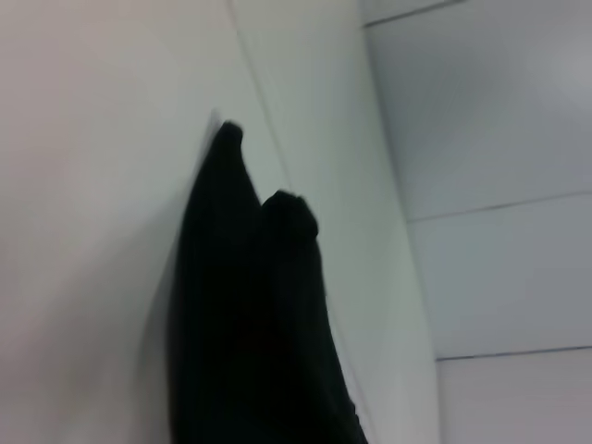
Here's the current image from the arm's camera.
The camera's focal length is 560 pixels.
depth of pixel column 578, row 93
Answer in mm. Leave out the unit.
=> 894
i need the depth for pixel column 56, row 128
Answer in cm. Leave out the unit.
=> 17.5
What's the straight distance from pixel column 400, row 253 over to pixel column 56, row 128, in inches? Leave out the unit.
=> 33.1
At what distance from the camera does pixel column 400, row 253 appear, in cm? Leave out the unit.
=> 96.9
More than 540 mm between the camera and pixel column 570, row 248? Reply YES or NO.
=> YES
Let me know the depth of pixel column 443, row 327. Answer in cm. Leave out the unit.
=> 125.7
